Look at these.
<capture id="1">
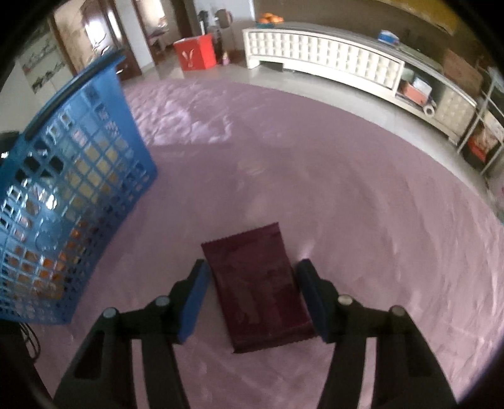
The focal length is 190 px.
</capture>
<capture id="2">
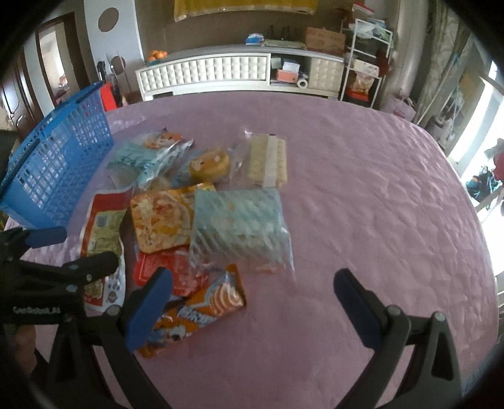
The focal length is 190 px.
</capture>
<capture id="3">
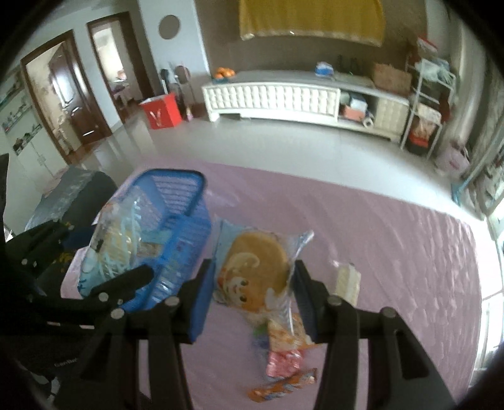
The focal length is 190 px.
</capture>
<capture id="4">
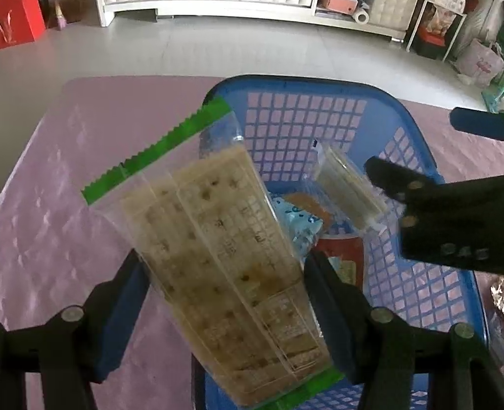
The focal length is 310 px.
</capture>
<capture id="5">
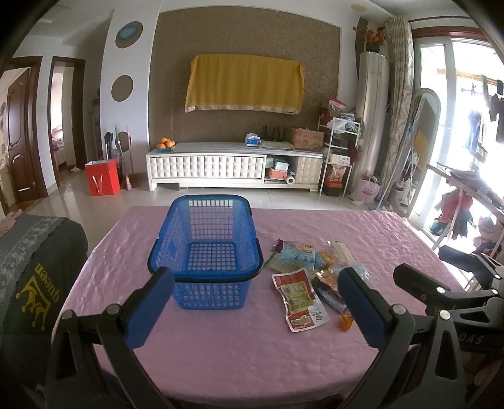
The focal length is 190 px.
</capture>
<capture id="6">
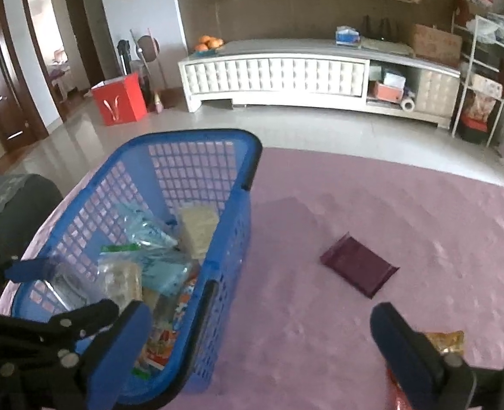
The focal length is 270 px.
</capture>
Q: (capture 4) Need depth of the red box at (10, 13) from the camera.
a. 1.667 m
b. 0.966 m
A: b
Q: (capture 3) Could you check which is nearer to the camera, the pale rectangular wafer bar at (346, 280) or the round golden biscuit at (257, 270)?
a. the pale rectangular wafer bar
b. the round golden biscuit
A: b
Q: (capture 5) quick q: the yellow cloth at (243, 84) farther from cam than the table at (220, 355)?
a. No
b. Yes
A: b
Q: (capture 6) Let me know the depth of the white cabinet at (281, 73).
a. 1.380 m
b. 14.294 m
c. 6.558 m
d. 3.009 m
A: a
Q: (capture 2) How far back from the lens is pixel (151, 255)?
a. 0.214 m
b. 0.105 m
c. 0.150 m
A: c
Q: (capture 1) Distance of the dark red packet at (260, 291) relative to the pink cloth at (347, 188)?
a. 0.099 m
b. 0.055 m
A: a
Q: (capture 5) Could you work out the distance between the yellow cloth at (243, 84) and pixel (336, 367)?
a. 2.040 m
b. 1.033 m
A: a
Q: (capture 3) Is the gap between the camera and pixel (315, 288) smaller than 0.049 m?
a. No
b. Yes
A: a
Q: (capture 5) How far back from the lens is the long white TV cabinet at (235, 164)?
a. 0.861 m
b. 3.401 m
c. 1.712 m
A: c
